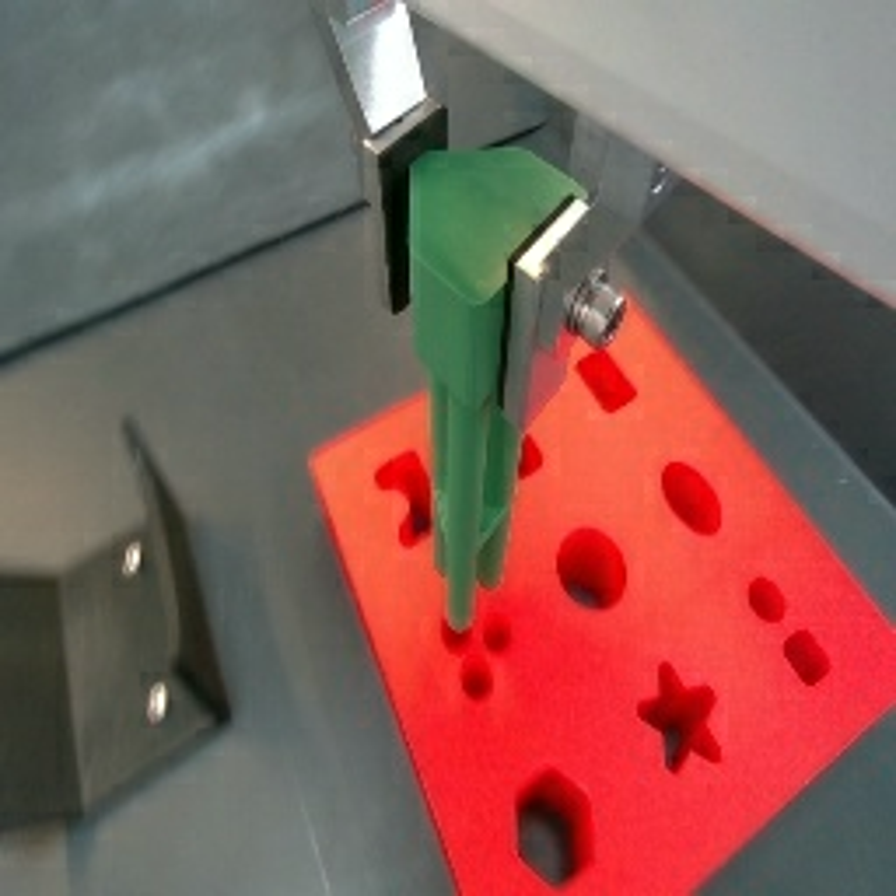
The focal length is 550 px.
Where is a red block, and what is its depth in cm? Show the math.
Location: (670, 652)
Edges: (397, 710), (817, 536)
Size in pixels = sqrt((817 - 397)^2 + (710 - 536)^2) = 455 px
Real size ≈ 22.9 cm
Depth = focal length * real size / size in pixels = 550 * 22.9 / 455 = 27.7 cm
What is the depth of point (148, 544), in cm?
34.0
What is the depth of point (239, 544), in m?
0.348
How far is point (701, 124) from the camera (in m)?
0.068
